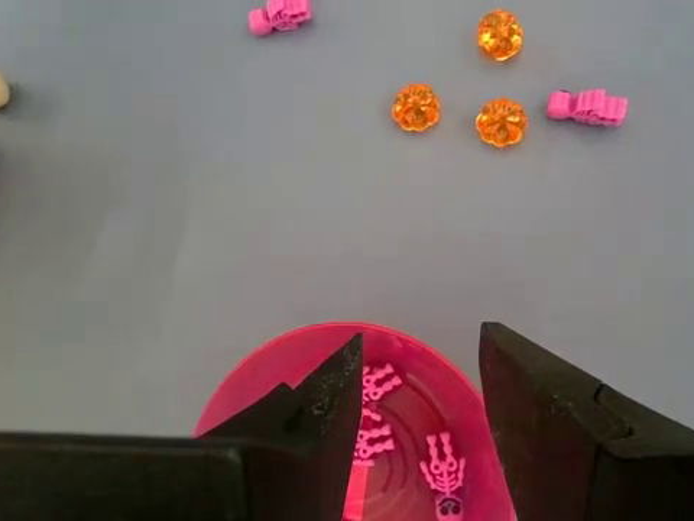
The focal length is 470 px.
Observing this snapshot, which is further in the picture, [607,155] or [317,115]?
[317,115]

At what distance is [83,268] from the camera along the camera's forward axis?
0.247 meters

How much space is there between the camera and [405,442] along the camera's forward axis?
200 millimetres

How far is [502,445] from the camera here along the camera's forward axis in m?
0.088

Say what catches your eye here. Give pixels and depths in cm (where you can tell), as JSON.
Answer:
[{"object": "magenta trinket", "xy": [590, 104], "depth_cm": 21.1}, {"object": "pink bowl", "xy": [249, 398]}]

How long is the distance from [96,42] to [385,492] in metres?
0.289

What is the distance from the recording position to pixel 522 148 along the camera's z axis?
0.226 metres

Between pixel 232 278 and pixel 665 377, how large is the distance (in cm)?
20.4

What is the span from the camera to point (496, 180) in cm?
22.5

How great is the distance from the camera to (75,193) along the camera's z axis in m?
0.257

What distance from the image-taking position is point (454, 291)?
0.217m

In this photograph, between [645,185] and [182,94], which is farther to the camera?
[182,94]

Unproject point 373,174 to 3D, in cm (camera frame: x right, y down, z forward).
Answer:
(1.4, -4.3, 23.5)

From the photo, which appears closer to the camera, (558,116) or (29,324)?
(558,116)

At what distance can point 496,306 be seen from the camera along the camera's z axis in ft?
0.697

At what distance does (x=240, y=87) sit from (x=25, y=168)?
0.128m

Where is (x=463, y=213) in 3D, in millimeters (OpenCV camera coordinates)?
(56, -23, 224)

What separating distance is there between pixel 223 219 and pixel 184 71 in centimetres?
9.1
